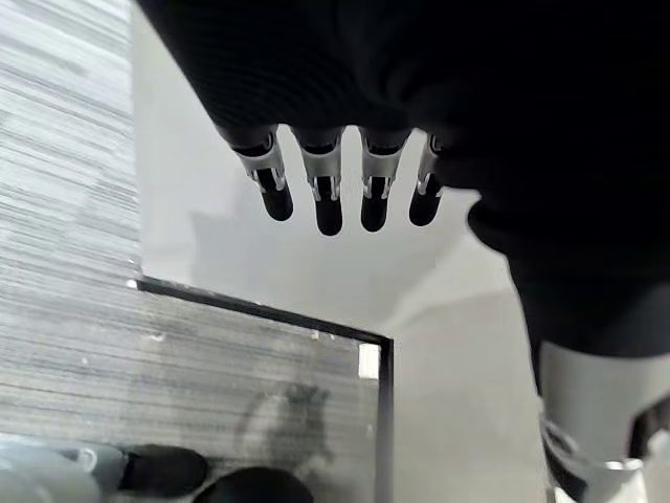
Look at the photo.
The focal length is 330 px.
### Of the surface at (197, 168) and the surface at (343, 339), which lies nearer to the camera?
the surface at (197, 168)

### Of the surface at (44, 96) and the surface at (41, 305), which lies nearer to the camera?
the surface at (41, 305)

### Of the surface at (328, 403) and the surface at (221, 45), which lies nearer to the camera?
the surface at (221, 45)

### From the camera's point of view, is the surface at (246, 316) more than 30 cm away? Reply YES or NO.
YES

